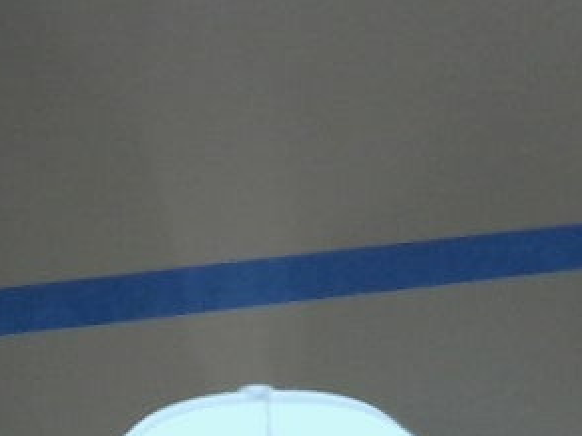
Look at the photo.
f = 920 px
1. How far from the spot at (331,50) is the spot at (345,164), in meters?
0.023 m
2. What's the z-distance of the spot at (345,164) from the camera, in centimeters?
18.8 cm
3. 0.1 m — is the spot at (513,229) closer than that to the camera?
nope
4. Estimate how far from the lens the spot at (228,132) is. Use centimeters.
18.2 cm
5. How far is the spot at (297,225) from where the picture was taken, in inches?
7.4 in
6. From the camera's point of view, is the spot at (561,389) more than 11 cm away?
yep
